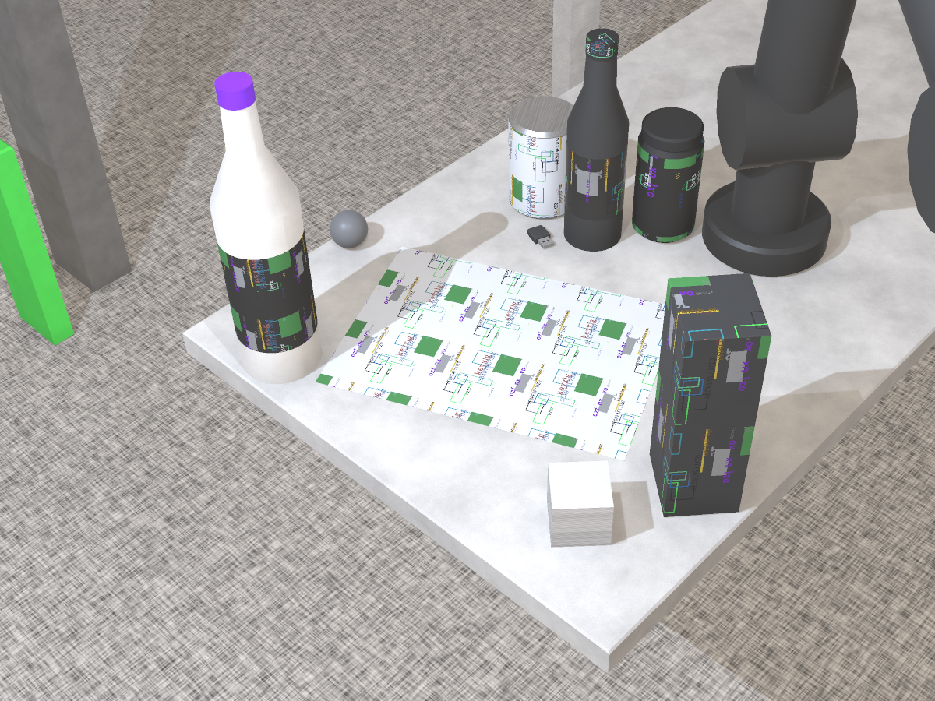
Query: What's nearer the camera in this picture, the point at (814, 8) or the plug seen at (540, 236)?
Result: point at (814, 8)
Query: What's the range from the camera to the jar seen at (668, 174) in m? Leave out the unit.
Result: 1.26
Query: What's the distance from my viewpoint to the bottle seen at (596, 150) in m? Leave out the unit.
Result: 1.23
Query: Report the depth difference of the ball seen at (348, 229) with respect to the point at (808, 54). (Unit: m) Leave out the unit.
Result: 0.19
Query: In this picture, how far from the camera is the point at (550, 315) in m? Leave out the unit.
Result: 1.25
Query: I'd like the distance from the camera to the point at (565, 219). (Unit: m) Leave out the unit.
Result: 1.32
